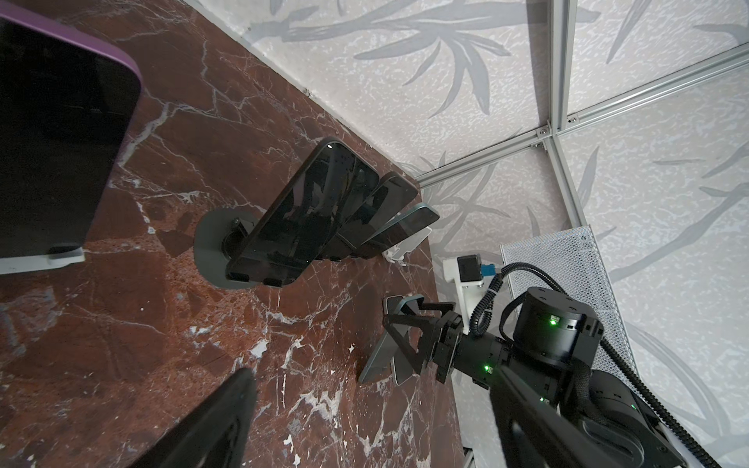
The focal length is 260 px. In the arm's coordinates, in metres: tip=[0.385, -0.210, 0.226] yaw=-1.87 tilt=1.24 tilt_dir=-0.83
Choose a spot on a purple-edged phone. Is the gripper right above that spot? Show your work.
Purple-edged phone: at (61, 141)
Where the gripper would land: (139, 386)
Error right in the image ≈ -0.096 m
Error up in the image ≈ 0.090 m
Image right, in the arm's axes = (cos(yaw), sin(yaw)) = (cos(-1.87), sin(-1.87)) = (-0.295, -0.956)
Image up, in the arm's axes = (-sin(yaw), cos(yaw)) = (0.956, -0.295)
Move = error right × image right + error up × image up = -0.096 × (-0.295, -0.956) + 0.090 × (0.956, -0.295) = (0.114, 0.065) m
Target = tip + move = (0.385, -0.210) + (0.114, 0.065) = (0.499, -0.145) m
Length of the move = √(0.114² + 0.065²) = 0.131 m
Lined up (within 0.02 m)? 0.131 ≥ 0.02, so no
